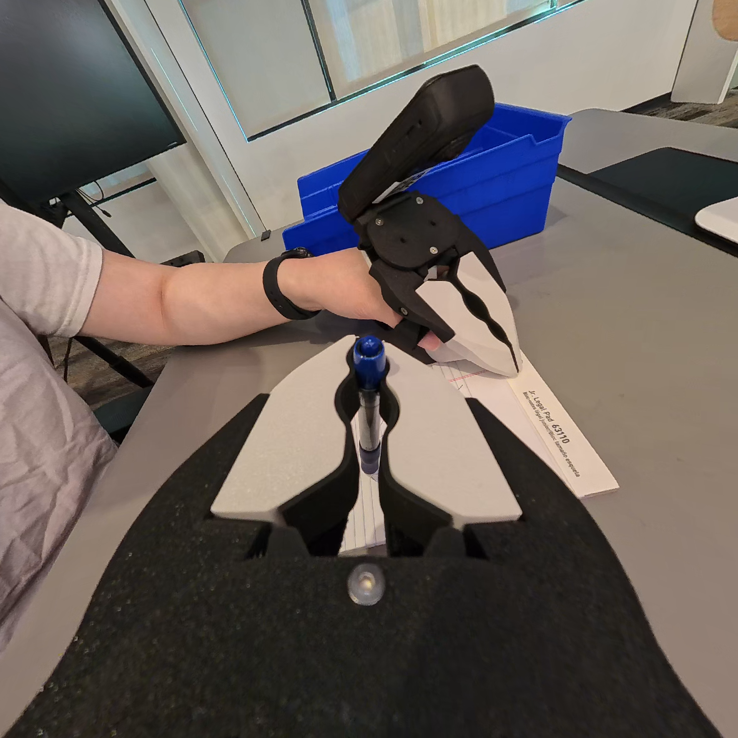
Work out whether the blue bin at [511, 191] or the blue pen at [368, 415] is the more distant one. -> blue bin
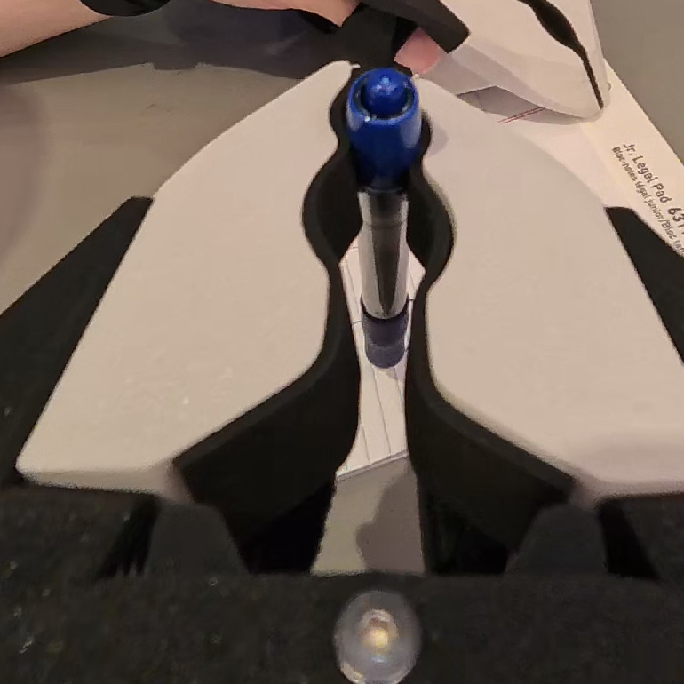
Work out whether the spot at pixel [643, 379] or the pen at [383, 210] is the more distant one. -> pen at [383, 210]
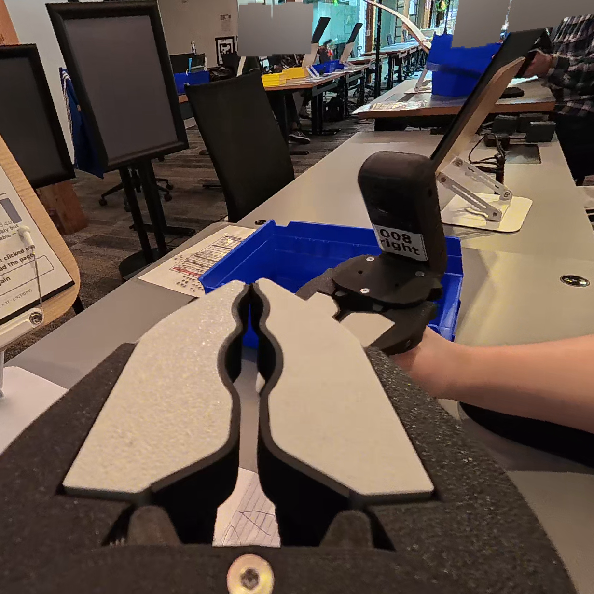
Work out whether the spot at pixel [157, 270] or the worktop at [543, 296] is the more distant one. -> spot at pixel [157, 270]
